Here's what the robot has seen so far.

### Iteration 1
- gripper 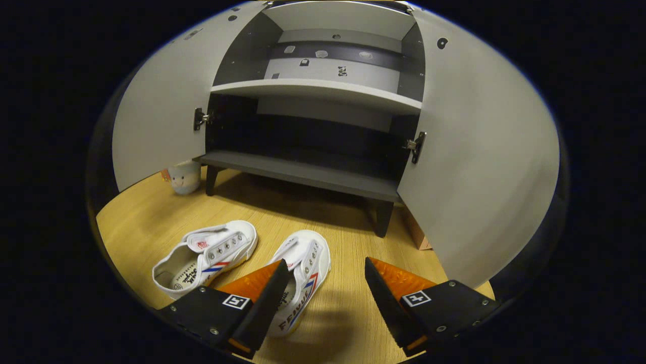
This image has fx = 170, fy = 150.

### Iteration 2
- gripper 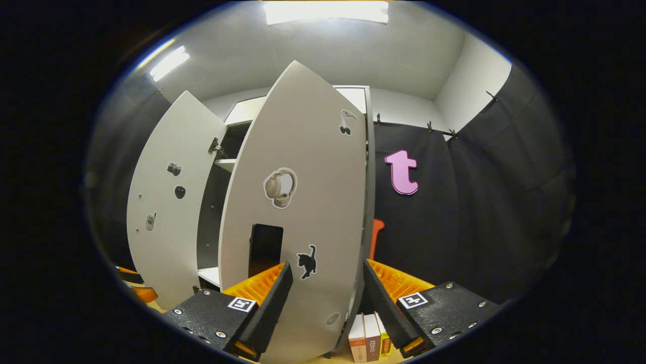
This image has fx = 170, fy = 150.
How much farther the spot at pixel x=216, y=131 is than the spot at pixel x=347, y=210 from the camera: 15.8 cm.
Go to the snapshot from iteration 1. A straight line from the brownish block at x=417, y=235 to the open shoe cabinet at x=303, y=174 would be 30.6 cm long.
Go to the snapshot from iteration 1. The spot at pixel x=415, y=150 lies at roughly 23.5 cm from the camera.
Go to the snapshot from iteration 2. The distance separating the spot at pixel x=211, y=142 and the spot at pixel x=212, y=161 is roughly 6.9 cm.
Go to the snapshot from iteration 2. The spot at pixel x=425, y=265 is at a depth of 56.0 cm.
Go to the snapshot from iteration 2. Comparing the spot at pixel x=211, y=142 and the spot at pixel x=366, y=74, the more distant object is the spot at pixel x=366, y=74.
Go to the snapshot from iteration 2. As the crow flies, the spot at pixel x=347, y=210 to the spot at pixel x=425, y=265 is 65.0 cm.
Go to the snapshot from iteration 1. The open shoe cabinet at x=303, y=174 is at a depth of 28.9 cm.
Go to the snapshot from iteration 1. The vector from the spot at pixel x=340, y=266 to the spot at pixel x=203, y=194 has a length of 38.3 cm.
